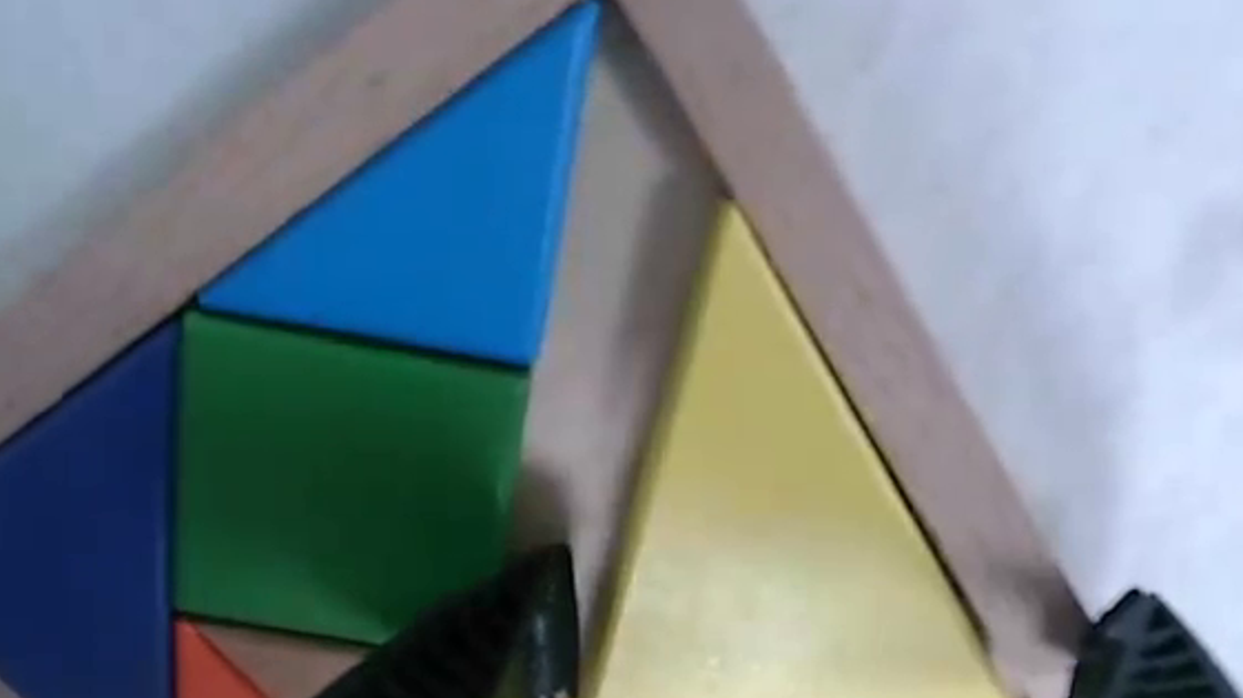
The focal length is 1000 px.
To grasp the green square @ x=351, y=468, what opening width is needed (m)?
0.036 metres wide.
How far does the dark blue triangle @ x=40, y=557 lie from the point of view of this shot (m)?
About 0.114 metres from the camera.
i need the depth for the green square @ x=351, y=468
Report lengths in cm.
Approximately 10.8 centimetres.
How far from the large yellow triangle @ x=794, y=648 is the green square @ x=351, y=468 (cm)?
About 5.6 centimetres, straight-line.
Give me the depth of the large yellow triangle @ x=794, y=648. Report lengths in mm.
That's 119 millimetres.
